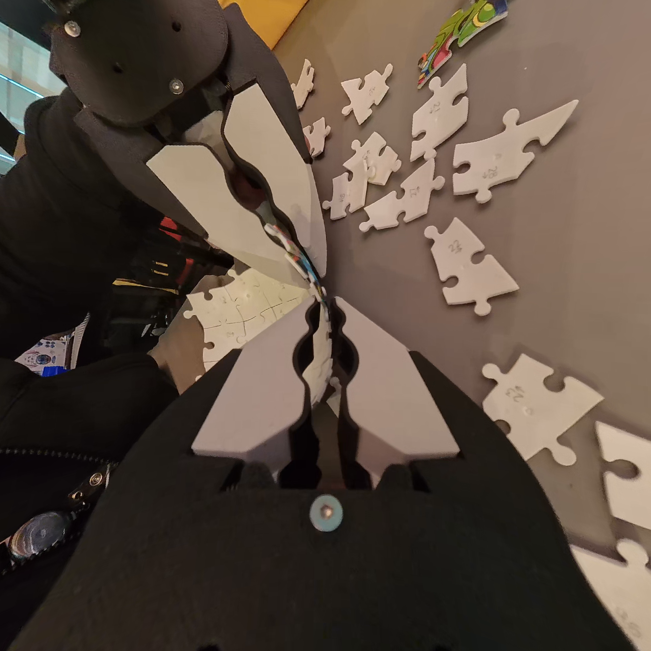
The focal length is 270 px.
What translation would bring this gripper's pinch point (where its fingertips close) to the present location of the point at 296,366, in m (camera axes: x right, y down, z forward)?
(-0.010, 0.028, -0.063)

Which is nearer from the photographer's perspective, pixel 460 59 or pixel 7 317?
pixel 460 59

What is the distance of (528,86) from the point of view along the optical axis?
109 millimetres

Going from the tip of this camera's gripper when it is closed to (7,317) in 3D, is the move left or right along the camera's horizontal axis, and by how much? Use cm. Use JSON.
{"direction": "left", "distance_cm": 32.4}

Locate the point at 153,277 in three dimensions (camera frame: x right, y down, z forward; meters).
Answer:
(-0.846, -0.237, 1.340)

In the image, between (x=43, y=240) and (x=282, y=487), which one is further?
(x=43, y=240)

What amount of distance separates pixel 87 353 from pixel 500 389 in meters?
0.514

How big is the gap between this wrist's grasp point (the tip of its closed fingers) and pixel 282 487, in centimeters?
11.3

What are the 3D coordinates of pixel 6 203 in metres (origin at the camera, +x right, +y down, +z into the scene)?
(-0.268, -0.103, 0.230)

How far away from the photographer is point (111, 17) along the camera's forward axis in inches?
4.41

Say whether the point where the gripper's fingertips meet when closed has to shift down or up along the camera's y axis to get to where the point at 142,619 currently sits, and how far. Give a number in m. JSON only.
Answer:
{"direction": "down", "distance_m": 0.056}

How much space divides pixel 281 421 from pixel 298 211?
0.104 metres

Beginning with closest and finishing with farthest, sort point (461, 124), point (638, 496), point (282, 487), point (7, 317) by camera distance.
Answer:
point (638, 496)
point (461, 124)
point (282, 487)
point (7, 317)

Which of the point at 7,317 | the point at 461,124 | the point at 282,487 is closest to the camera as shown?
the point at 461,124

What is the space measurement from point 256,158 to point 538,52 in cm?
12.3

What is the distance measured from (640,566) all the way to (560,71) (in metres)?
0.163

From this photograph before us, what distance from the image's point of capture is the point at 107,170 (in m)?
0.211

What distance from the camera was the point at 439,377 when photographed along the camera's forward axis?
85mm

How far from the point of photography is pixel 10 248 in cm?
24.7

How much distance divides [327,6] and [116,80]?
19.7 cm

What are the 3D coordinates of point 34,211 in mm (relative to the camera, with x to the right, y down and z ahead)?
(-245, -96, 230)

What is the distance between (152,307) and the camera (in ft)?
4.873

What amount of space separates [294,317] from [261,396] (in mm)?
42

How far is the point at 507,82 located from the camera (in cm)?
11.5

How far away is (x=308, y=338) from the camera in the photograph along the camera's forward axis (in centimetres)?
10.2

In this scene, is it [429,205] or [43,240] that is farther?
[43,240]

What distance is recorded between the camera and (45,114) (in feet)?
0.654
